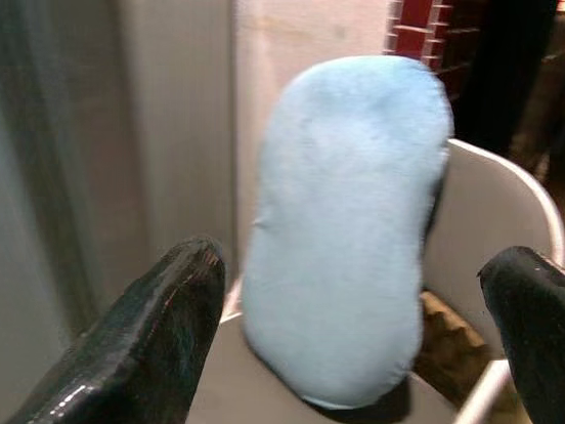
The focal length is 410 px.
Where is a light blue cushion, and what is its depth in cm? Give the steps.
Position in the image: (341, 226)
Endpoints: (317, 404), (369, 55)
Apparent size = √((369 - 317)² + (404 - 55)²) = 353 px
True size ≈ 43.3 cm
Distance = focal length · true size / apparent size = 410 · 43.3 / 353 = 50.3 cm
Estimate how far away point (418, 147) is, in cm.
44.1
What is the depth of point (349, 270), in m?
0.469
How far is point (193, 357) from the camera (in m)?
0.082
